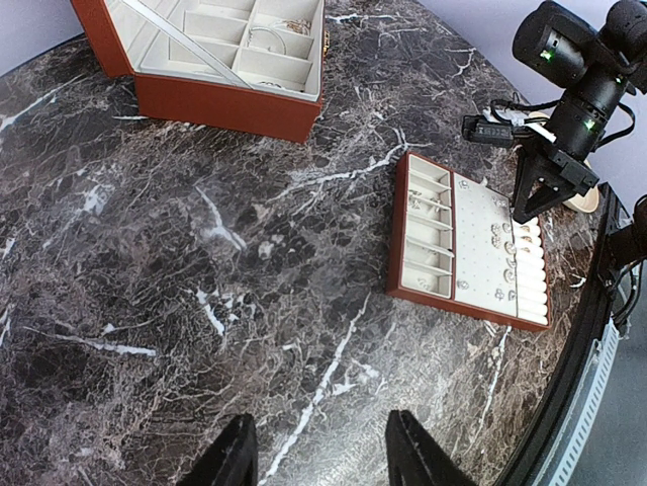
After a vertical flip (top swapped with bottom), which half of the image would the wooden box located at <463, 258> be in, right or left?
right
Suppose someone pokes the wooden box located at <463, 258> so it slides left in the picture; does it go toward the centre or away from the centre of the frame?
toward the centre
